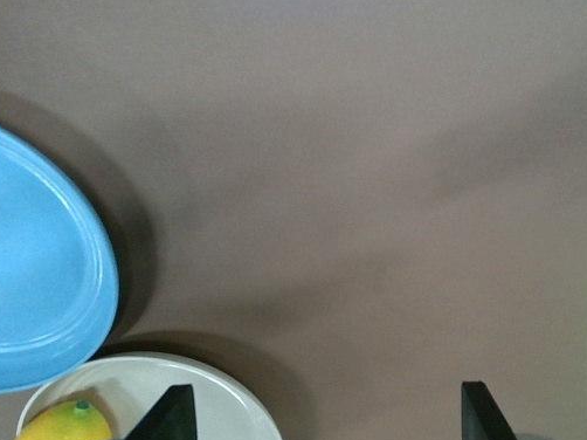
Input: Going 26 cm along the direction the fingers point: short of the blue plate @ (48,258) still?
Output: No.
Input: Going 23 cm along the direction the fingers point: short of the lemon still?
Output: No.
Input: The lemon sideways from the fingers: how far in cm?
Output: From here, 18.6 cm left.
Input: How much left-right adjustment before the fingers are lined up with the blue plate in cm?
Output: It's 17.6 cm left.
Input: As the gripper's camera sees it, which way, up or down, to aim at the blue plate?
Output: Shift up.
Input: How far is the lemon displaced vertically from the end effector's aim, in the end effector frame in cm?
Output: A correction of 9.6 cm down.
